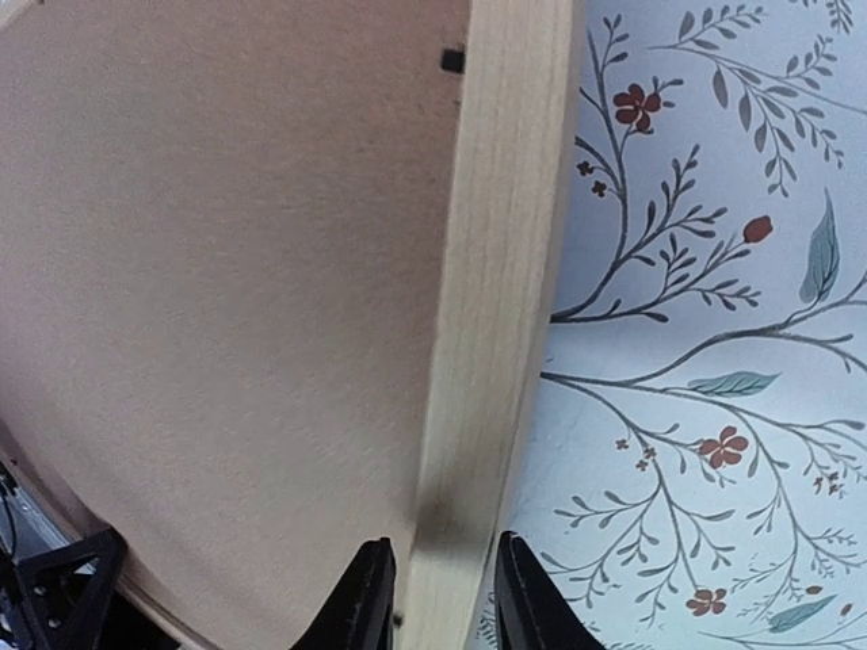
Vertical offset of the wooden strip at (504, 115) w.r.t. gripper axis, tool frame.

You need 0.09 m up.

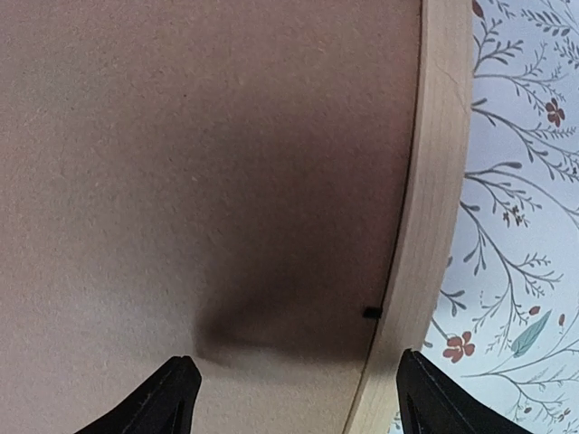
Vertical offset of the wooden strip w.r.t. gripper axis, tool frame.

You need 0.08 m up.

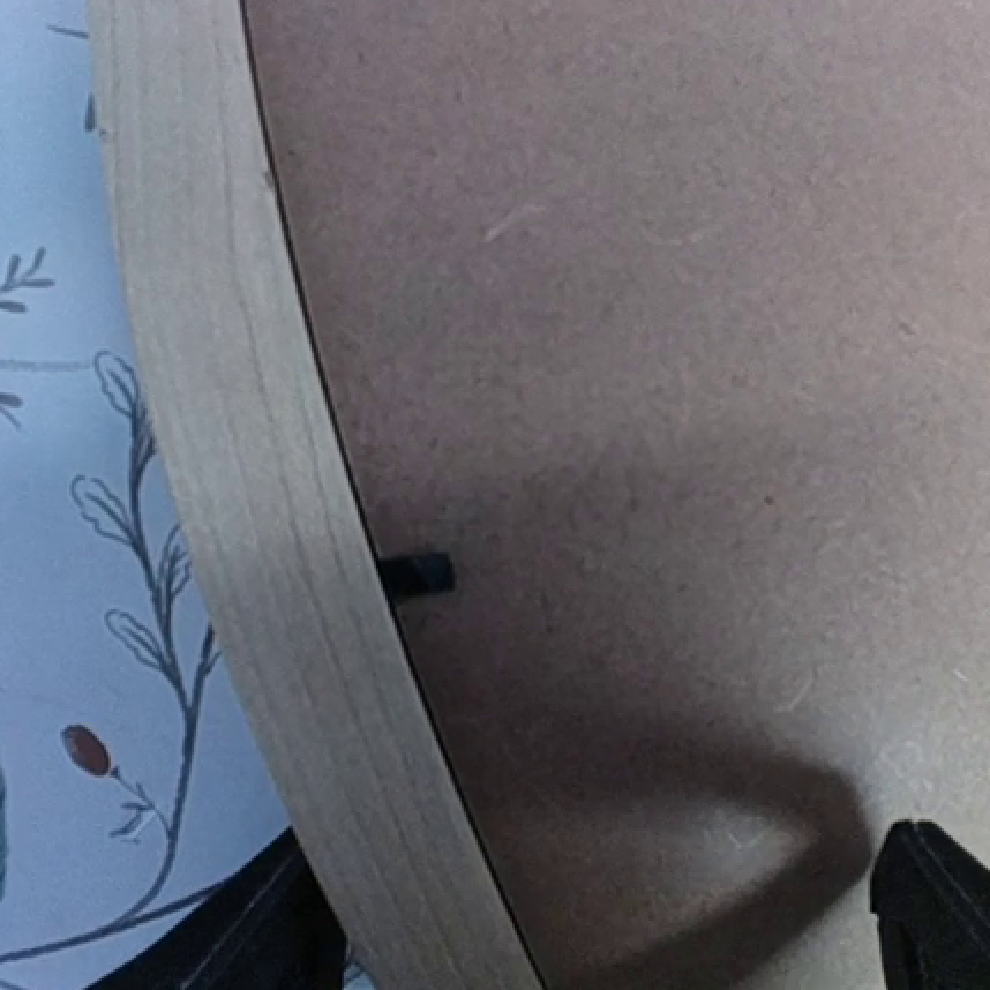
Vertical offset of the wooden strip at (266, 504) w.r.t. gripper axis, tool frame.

You need 0.05 m up.

